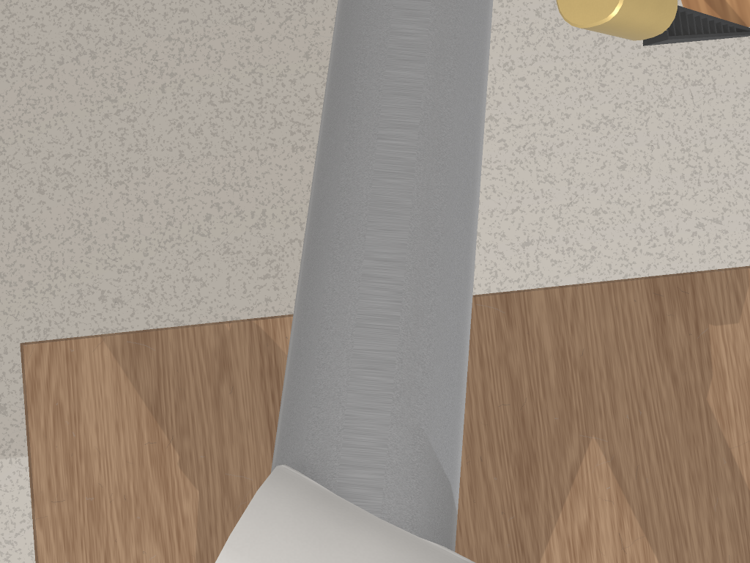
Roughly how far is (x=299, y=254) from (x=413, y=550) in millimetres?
1700

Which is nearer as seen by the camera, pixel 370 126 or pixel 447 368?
pixel 447 368

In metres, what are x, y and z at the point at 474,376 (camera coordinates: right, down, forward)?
(0.061, 0.059, 1.332)

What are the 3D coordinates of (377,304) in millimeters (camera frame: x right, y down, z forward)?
(1, 7, 679)

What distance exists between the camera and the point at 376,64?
75.5cm

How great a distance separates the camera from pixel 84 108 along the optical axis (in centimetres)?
235.0

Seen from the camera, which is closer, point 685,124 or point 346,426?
point 346,426

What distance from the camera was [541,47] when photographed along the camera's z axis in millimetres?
2373

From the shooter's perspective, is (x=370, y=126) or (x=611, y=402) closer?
(x=370, y=126)

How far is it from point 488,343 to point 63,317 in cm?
103.2

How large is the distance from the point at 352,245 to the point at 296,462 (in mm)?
85

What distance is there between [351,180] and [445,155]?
0.115 ft

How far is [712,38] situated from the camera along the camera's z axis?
1066mm

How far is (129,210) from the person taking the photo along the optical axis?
2320mm

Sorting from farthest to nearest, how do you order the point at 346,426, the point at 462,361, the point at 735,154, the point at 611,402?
1. the point at 735,154
2. the point at 611,402
3. the point at 462,361
4. the point at 346,426

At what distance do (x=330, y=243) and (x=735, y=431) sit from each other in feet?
2.204

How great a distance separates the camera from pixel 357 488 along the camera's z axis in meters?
0.631

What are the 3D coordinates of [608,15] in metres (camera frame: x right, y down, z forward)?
(0.104, -0.119, 0.963)

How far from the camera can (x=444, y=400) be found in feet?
2.193

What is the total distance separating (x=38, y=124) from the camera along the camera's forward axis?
234.5 cm

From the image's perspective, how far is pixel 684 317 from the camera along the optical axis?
4.405ft

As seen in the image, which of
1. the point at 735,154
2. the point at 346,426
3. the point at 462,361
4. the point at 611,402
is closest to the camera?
the point at 346,426

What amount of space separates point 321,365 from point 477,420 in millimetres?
664
